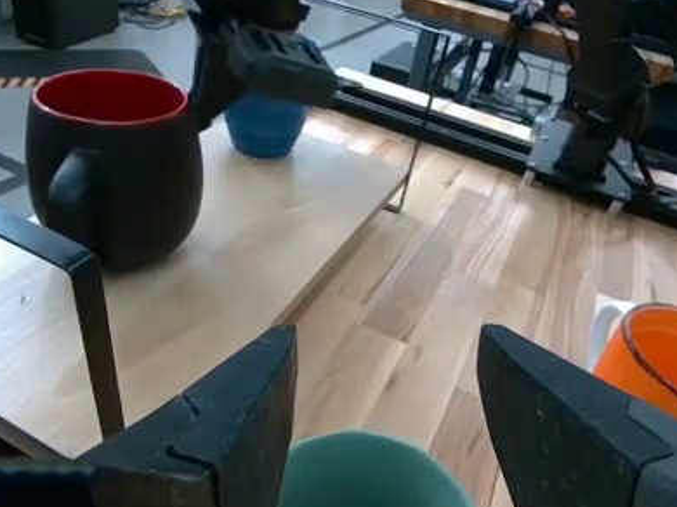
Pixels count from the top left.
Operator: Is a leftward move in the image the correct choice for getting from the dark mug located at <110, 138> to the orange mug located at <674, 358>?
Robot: no
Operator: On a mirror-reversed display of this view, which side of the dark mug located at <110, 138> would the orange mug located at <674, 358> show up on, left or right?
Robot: left
